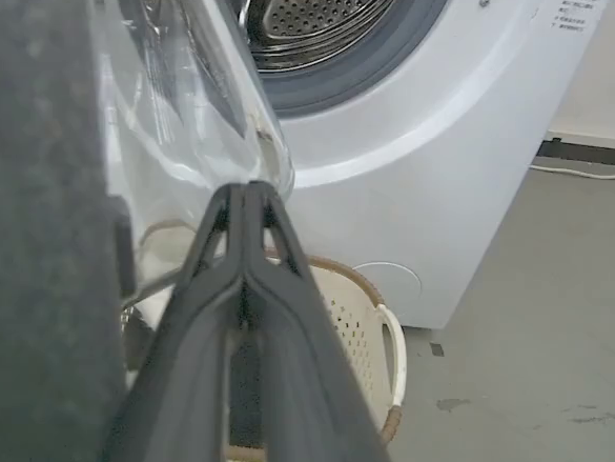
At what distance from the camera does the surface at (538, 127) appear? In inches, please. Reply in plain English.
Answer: Depth: 20.3 in.
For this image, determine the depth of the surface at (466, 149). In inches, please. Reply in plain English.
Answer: Its depth is about 20.8 in.
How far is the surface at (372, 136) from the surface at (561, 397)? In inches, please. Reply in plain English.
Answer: Approximately 17.7 in.
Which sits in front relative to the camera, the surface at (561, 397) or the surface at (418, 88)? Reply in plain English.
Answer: The surface at (418, 88) sits closer.
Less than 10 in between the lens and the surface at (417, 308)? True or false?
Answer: False.
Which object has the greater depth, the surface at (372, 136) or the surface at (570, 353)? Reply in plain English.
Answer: The surface at (570, 353) is the more distant one.
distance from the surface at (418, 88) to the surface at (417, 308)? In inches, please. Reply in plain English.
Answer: About 12.2 in apart.
